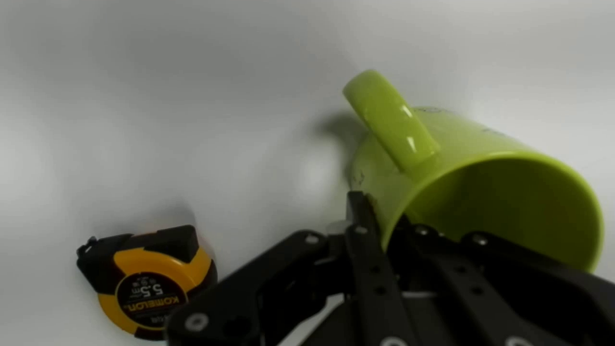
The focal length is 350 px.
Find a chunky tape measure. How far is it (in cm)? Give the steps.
Position in the image: (152, 283)
Endpoints: (99, 304), (202, 244)
Size in pixels = sqrt((202 - 99)**2 + (304 - 244)**2) = 119 px
Real size ~ 7.3 cm
Distance from the camera = focal length * real size / size in pixels = 350 * 7.3 / 119 = 21.5 cm
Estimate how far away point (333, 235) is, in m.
0.136
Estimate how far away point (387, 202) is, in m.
0.139
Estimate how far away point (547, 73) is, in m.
0.207
